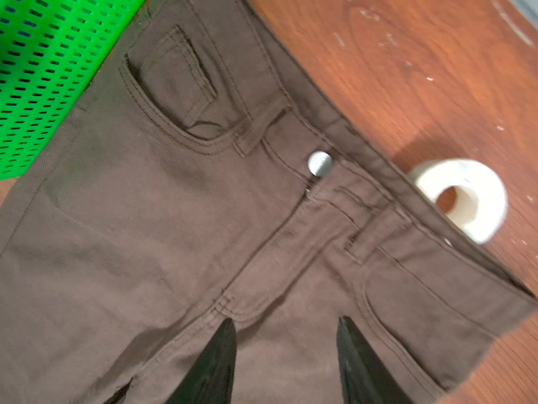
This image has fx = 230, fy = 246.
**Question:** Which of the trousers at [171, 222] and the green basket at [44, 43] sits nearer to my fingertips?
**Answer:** The trousers.

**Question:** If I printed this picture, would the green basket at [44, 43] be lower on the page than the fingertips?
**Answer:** No.

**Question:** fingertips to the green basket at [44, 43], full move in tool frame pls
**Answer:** Left by 6.8 inches; up by 4.3 inches; forward by 4.8 inches.

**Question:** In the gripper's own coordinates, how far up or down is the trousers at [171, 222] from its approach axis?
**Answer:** Down by 0.9 inches.

